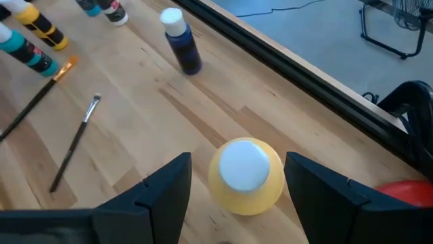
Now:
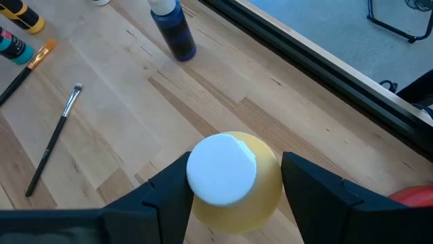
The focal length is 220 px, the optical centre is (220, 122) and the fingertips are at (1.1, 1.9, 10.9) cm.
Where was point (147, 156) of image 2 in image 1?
[157, 156]
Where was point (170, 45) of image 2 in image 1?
[180, 61]
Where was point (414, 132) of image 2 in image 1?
[390, 137]
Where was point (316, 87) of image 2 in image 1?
[308, 99]
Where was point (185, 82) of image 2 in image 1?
[192, 93]
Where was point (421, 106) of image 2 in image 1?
[396, 114]
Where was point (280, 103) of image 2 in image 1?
[275, 111]
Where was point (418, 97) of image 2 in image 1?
[393, 105]
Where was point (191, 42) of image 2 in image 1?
[198, 59]
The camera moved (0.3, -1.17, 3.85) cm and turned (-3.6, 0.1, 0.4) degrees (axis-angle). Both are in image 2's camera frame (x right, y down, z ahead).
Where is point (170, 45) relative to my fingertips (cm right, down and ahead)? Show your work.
Same point in image 1: (180, 61)
Lens distortion: small
With the camera's turn undone = (180, 61) rotated by (3.6, -0.1, -0.4) degrees = (178, 46)
Parallax in x = 178 - 170 = 8 px, too small to triangulate
Depth: about 27.6 cm
Right of the camera = (x - centre x) * depth / focal length = (170 - 220) * 27.6 / 220 = -6.3 cm
Down from the camera = (y - centre y) * depth / focal length = (45 - 122) * 27.6 / 220 = -9.7 cm
From the fingertips = (right, down, depth) - fingertips = (-6.3, -9.7, 27.6) - (1.1, 1.9, 10.9) = (-7.4, -11.6, 16.7) cm
Would the fingertips close on that exact spot? no
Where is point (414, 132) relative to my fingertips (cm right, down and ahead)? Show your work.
Same point in image 1: (390, 137)
Lens distortion: small
With the camera's turn undone = (390, 137) rotated by (3.6, -0.1, -0.4) degrees = (389, 122)
Parallax in x = 389 - 414 = -25 px
Pixels from centre = 389 - 220 = 169 px
Depth = (focal length * move right - pixels from centre * move ahead) / parallax = (220 * 0.3 - 169 * 3.85) / (-25) = (66 - 650.65) / (-25) = -584.65 / (-25) = 23.4 cm
Right of the camera: about 20.9 cm
Down from the camera: about 1.1 cm
From the fingertips = (right, down, depth) - fingertips = (20.9, 1.1, 23.4) - (1.1, 1.9, 10.9) = (19.8, -0.8, 12.5) cm
Would the fingertips close on that exact spot? no
